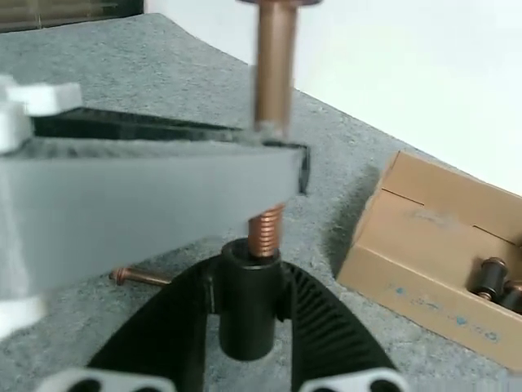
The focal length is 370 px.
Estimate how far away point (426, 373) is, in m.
0.262
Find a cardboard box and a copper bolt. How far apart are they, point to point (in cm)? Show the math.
Cardboard box: pixel (432, 220), depth ~ 39.3 cm
Copper bolt: pixel (120, 275), depth ~ 27.8 cm
Gap in the image plane ~ 28.8 cm
Depth gap = 39.3 - 27.8 = 11.5 cm
Total distance = sqrt(gap in the image plane**2 + depth gap**2) = sqrt(28.8**2 + 11.5**2) = 31.0 cm
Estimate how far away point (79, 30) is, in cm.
67.1
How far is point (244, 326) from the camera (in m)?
0.115
